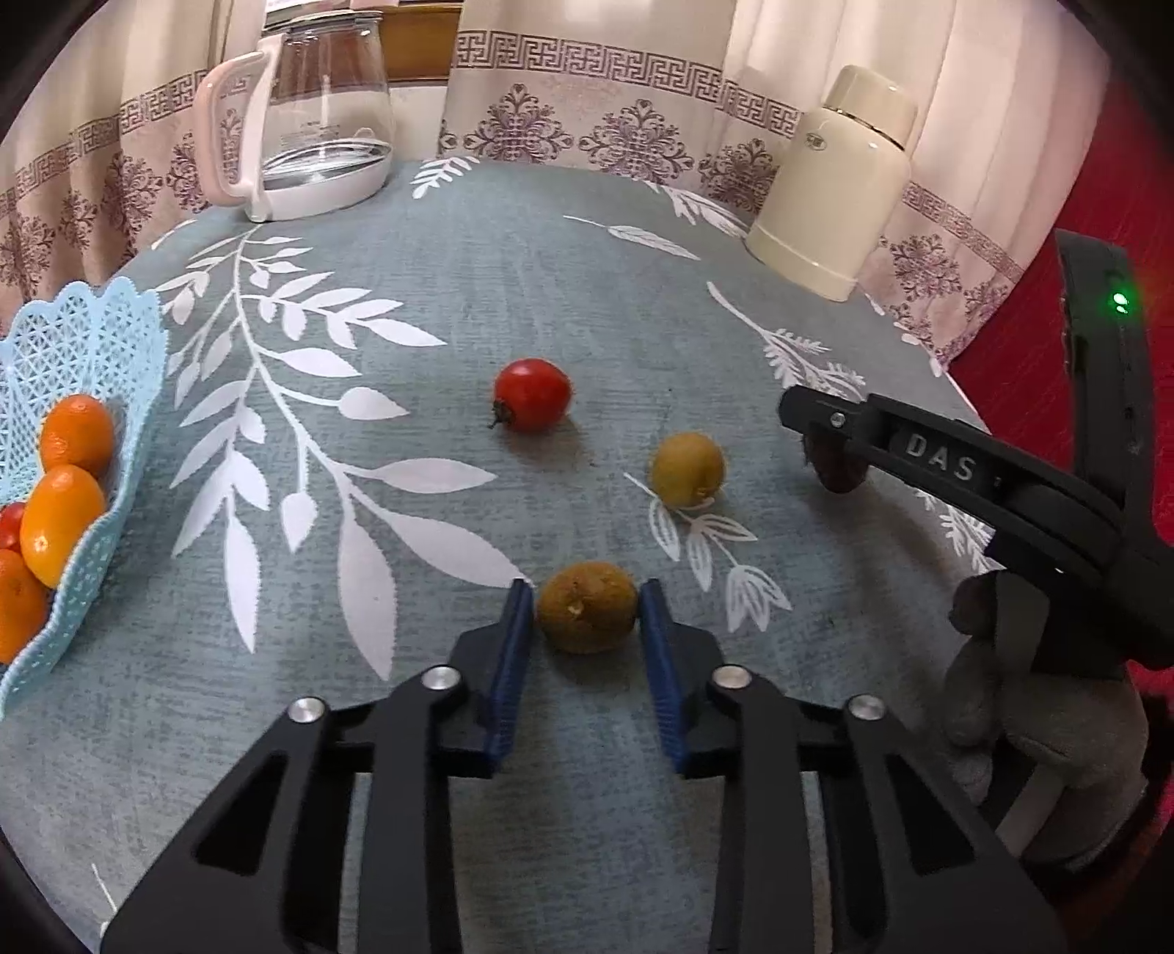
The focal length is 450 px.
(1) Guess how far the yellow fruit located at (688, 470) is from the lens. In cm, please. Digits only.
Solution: 15.3
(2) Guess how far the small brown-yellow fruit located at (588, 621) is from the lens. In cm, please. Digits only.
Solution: 11.2
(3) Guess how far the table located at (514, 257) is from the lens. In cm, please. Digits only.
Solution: 25.8
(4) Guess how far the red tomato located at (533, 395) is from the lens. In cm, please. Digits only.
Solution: 15.9
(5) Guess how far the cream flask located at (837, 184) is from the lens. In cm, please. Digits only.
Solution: 29.1
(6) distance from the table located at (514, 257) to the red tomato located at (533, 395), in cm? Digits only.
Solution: 15.0
